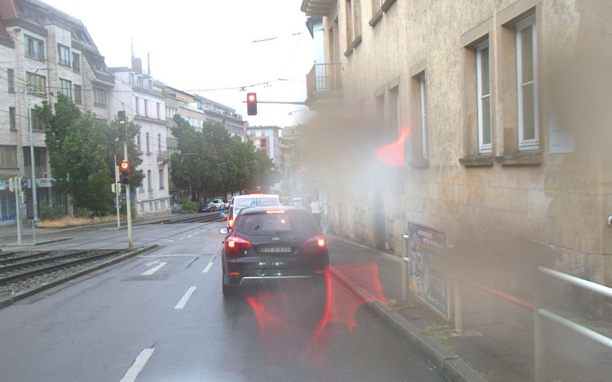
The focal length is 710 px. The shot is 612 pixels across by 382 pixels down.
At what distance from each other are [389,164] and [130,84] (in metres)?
65.6

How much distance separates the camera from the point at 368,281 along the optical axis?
1234cm

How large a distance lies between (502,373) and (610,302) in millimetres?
2470

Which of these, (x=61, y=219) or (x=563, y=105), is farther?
(x=61, y=219)

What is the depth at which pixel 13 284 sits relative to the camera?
1405cm

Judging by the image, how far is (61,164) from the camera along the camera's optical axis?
60412 mm

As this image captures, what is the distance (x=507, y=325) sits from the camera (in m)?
7.52

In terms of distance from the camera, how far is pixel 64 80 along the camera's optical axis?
69604 mm

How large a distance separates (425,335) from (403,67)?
10177 mm

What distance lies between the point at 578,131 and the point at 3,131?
190ft

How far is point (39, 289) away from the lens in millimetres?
12919

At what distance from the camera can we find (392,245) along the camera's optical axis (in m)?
18.7

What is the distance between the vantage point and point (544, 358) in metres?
6.08

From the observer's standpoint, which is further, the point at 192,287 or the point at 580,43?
the point at 192,287

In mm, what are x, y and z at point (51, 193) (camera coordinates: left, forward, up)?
(24317, 66435, -208)

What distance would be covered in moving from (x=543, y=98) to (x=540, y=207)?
4.94 ft

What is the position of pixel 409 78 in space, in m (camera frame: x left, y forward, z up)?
(-2.32, 16.01, 2.39)

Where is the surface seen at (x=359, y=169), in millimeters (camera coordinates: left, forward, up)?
(-1774, 23533, 674)

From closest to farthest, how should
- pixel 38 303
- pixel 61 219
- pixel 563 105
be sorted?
pixel 563 105 < pixel 38 303 < pixel 61 219

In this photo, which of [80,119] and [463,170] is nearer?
[463,170]

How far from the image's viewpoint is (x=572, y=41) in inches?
318

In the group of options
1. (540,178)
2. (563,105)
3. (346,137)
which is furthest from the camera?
(346,137)

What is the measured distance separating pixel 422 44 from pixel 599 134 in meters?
7.53
